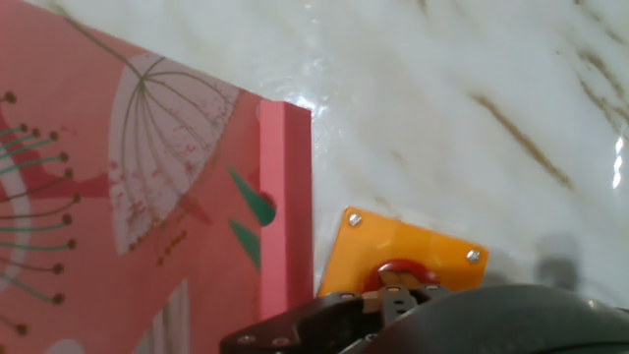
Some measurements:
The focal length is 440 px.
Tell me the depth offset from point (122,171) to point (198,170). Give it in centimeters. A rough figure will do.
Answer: About 4 cm further away.
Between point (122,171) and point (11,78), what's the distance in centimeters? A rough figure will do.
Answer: It's about 5 cm.
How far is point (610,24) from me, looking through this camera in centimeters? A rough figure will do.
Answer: Roughly 30 cm from the viewpoint.
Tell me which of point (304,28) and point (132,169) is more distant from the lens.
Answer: The farther one is point (304,28).
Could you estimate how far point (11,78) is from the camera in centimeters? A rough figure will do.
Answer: Approximately 14 cm.
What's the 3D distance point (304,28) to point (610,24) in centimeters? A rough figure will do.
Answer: It comes to 21 cm.
